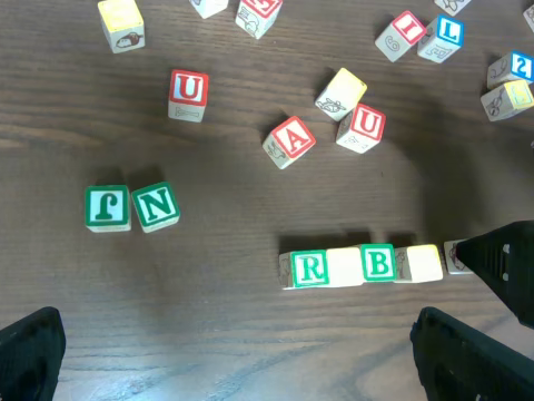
1. Relative to the green cube @ column 107, row 206, which way is the yellow block @ column 517, row 87 in the photo: right or left?
right
2. In the image, to move the green cube @ column 107, row 206 to the yellow block @ column 517, row 87, is the direction down or up?
up
3. Does the width of the green cube @ column 107, row 206 exceed 60 millimeters?
nope
